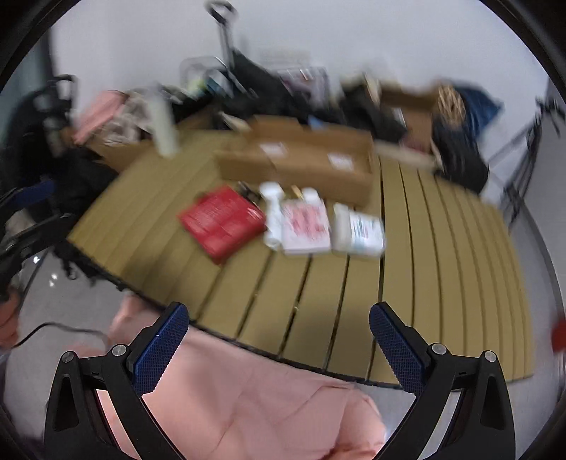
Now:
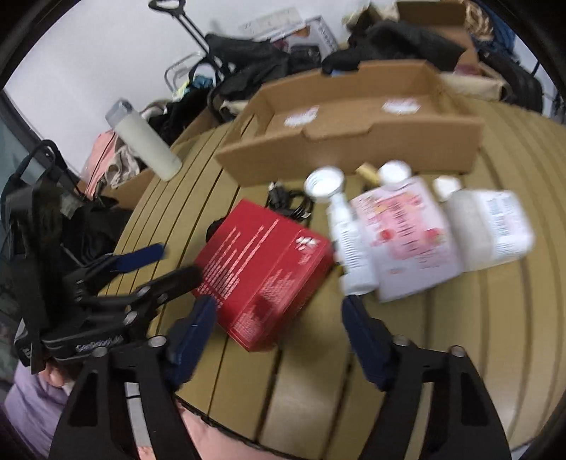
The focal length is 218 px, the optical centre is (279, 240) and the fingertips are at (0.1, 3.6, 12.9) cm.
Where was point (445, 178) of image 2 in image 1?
[340, 204]
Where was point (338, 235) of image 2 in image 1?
[270, 216]
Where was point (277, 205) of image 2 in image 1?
[241, 193]
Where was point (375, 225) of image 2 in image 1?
[290, 216]
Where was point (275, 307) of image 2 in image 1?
[230, 236]
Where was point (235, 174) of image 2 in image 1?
[219, 169]
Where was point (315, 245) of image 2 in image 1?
[256, 214]
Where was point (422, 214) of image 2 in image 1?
[316, 217]
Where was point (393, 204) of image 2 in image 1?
[303, 209]
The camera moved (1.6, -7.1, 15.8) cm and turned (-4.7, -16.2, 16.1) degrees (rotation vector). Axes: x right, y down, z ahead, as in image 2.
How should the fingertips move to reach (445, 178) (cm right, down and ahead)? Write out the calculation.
Same point in image 1: (340, 204)
Lens distortion: too large to triangulate
Estimated depth ≈ 16.9 cm
Right of the camera ≈ 17.1 cm
Down from the camera ≈ -6.3 cm
Offset = (right, down, depth) - fingertips = (17.1, -6.3, 16.9) - (0.1, 3.6, 12.9) = (17.0, -9.9, 4.0) cm
Between the fingers? no
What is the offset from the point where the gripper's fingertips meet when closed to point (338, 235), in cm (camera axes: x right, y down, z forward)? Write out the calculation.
Same point in image 1: (270, 216)
Lens distortion: small
With the camera's turn undone = (270, 216) rotated by (4.7, 16.2, -16.1) degrees = (323, 192)
Shift in y = 192 - 235 = -43 px
Pixels from centre = 192 - 240 = -48 px
Depth = (focal length * move down - pixels from centre * move ahead) / shift = (218 * (-7.1) - (-48) * 15.8) / (-43) = (-1547.8 - (-758.4)) / (-43) = -789.4 / (-43) = 18.4 cm
Right of the camera = (x - centre x) * depth / focal length = (338 - 279) * 18.4 / 218 = 5.0 cm
Down from the camera = (y - centre y) * depth / focal length = (235 - 240) * 18.4 / 218 = -0.4 cm
Offset = (right, down, depth) - fingertips = (5.0, -0.4, 18.4) - (0.1, 3.6, 12.9) = (4.9, -4.0, 5.5) cm
Between the fingers? no
